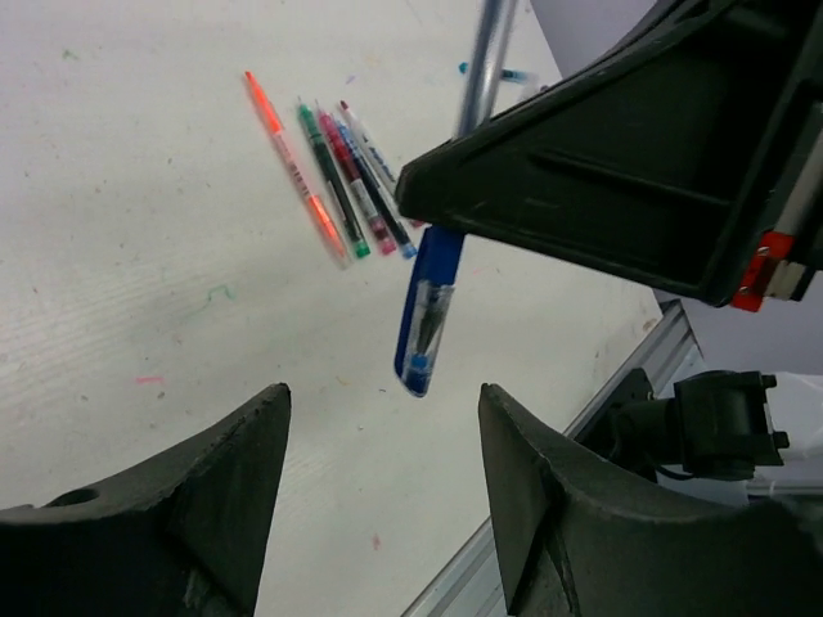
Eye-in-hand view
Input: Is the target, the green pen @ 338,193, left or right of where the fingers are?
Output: Left.
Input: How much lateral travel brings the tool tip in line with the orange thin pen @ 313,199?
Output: 62 mm to the left.
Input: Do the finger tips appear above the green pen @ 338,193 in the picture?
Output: No.
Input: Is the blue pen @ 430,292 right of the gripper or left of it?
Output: Right.
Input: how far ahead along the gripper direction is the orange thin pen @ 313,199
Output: 203 mm.
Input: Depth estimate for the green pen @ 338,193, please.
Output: 354 mm.
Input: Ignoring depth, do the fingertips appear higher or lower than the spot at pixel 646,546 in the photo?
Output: Higher.
